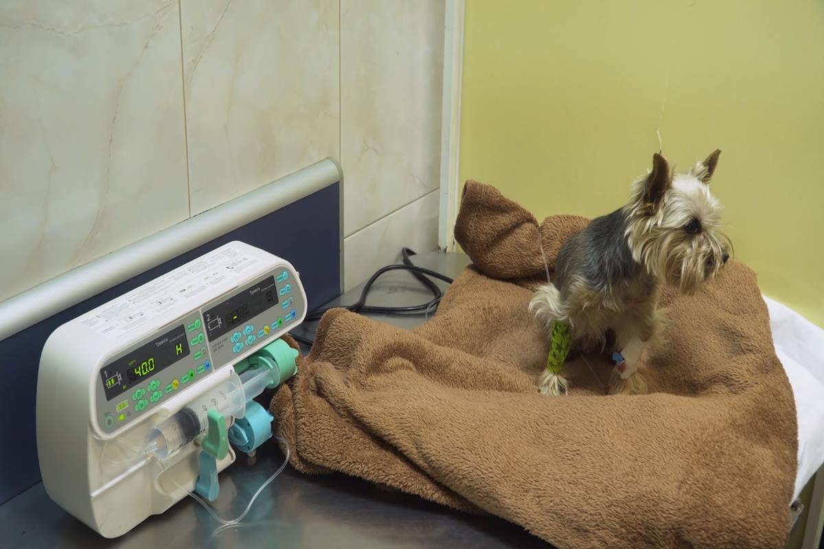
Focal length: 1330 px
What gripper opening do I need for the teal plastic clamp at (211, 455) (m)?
0.021 meters
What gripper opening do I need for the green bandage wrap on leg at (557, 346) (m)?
0.020 meters
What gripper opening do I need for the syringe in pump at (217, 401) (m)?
0.027 meters
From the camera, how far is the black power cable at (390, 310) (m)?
1.497 meters
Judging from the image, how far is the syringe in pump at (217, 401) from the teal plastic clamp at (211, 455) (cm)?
4.7 centimeters
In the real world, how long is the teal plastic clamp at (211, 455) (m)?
0.075 meters
